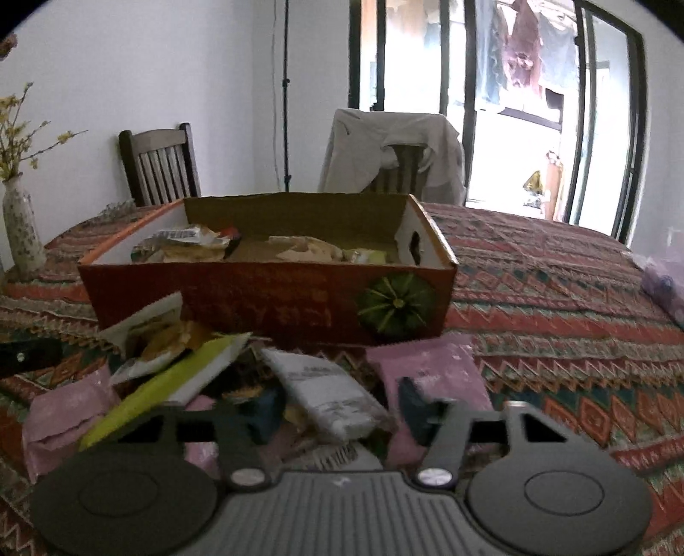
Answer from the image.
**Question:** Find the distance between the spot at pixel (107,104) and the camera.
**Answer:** Roughly 0.58 metres.

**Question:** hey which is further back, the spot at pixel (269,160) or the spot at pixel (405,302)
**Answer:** The farther one is the spot at pixel (269,160).

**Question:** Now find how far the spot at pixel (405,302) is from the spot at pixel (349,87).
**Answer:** The distance is about 1.90 metres.

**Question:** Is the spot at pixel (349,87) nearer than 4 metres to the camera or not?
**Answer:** Yes.

